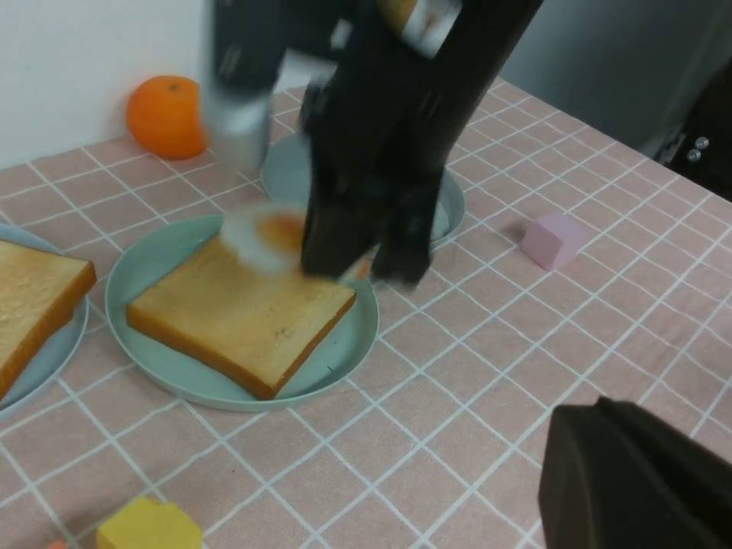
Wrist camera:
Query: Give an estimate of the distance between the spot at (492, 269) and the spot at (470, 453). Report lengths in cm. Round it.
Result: That's roughly 20 centimeters.
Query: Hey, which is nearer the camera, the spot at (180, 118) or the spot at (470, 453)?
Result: Closer: the spot at (470, 453)
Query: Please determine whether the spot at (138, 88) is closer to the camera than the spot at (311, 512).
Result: no
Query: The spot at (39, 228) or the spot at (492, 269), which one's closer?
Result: That's the spot at (39, 228).
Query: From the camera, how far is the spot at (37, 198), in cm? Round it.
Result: Depth: 54 centimeters.
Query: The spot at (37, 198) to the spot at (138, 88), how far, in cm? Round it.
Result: The distance is about 14 centimeters.
